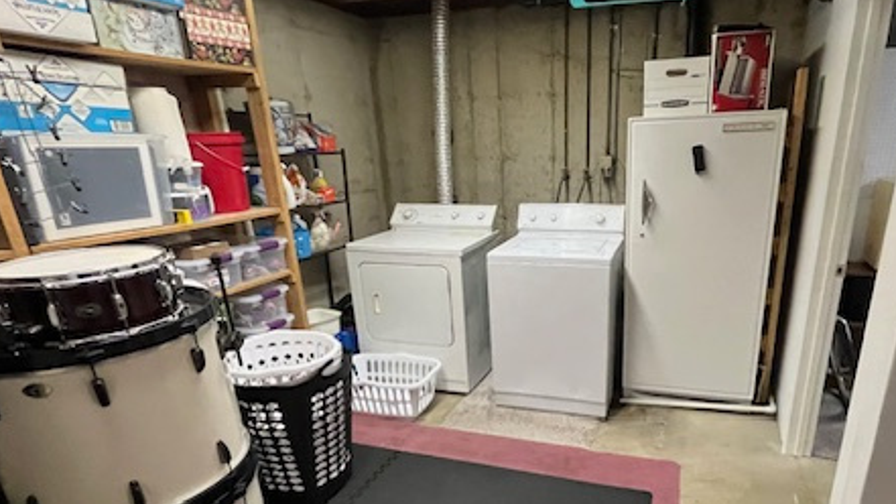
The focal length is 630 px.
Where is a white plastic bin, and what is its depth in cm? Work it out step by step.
Pixel: (393, 383)
Edges: (354, 385), (433, 383)
Apparent size = √((433 - 354)² + (385 - 383)²) = 79 px
Real size ≈ 34.4 cm
Distance = focal length · real size / apparent size = 630 · 34.4 / 79 = 274.3 cm
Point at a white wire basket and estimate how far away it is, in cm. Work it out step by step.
Pixel: (283, 358)
Edges: (228, 366), (342, 350)
Apparent size = √((342 - 228)² + (366 - 350)²) = 115 px
Real size ≈ 40.1 cm
Distance = focal length · real size / apparent size = 630 · 40.1 / 115 = 219.7 cm
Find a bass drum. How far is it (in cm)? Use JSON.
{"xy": [102, 421], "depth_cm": 131.0}
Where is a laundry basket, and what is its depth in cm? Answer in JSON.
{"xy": [295, 413], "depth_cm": 193.5}
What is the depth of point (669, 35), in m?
2.982
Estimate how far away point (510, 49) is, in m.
3.246
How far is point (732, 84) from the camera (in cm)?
229.3
